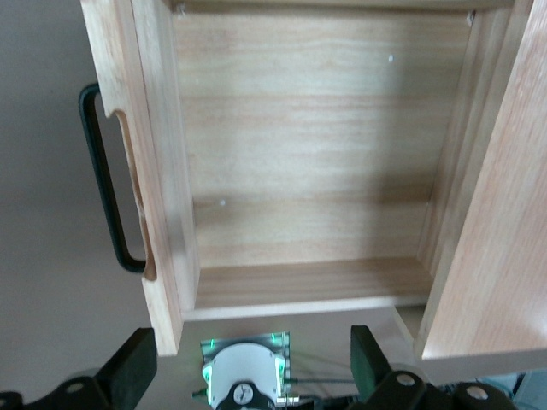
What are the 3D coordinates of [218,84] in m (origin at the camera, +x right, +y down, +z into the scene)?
(-0.051, -0.110, 0.290)

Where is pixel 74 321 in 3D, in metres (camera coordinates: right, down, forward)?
(-0.402, 0.223, 0.658)

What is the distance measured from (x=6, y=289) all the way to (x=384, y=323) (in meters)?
0.77

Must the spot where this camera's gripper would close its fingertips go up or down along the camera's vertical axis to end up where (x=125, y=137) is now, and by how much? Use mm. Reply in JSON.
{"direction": "up", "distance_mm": 97}

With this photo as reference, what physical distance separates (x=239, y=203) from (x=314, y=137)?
0.331 feet

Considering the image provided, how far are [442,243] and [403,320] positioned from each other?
0.09 m

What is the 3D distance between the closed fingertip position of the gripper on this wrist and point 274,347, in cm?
64.3

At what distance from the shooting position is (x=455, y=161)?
0.32 meters

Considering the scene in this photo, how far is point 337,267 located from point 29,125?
48.6 centimetres

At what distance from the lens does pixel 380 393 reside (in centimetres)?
9.6

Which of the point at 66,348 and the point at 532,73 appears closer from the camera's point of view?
the point at 532,73

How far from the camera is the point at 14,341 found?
663 millimetres

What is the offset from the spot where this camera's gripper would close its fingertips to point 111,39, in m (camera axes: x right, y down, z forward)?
(-0.078, -0.145, 0.016)

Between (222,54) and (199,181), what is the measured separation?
11.9 cm

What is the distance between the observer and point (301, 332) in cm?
73.9

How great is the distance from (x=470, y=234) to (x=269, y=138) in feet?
0.62

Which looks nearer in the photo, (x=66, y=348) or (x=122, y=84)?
(x=122, y=84)

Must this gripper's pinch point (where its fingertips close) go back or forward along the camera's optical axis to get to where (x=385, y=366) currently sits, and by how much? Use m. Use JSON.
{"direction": "back", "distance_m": 0.051}

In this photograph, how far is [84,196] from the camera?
54.4 centimetres

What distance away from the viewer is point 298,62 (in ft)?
0.95

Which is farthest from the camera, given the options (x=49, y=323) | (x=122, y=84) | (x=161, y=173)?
(x=49, y=323)

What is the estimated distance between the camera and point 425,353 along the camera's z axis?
12.12 inches

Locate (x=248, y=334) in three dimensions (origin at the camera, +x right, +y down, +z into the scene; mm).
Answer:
(-61, 273, 725)

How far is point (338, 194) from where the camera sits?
0.35 meters

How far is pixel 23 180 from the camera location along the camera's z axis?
0.52m

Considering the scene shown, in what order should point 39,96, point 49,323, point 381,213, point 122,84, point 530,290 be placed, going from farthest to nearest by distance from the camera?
point 49,323, point 39,96, point 381,213, point 530,290, point 122,84

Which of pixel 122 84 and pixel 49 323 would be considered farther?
pixel 49 323
